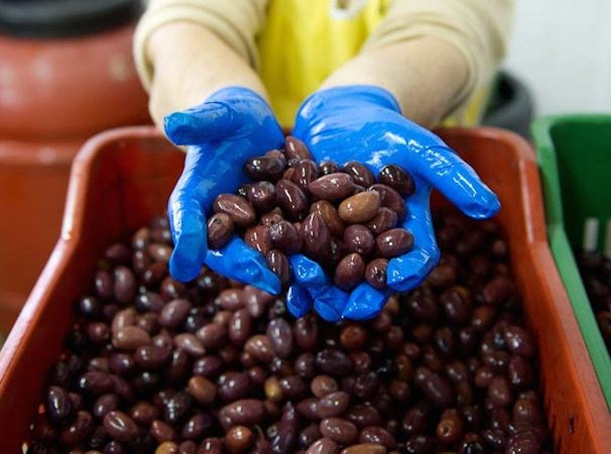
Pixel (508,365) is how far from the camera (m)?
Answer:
0.847 meters
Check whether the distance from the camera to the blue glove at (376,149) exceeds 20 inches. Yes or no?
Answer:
Yes
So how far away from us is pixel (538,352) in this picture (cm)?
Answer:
85.2 centimeters
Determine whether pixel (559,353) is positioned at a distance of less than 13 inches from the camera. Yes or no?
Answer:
No
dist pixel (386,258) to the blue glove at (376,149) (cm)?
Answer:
8.6 centimeters
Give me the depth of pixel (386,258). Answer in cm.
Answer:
74.7 centimeters
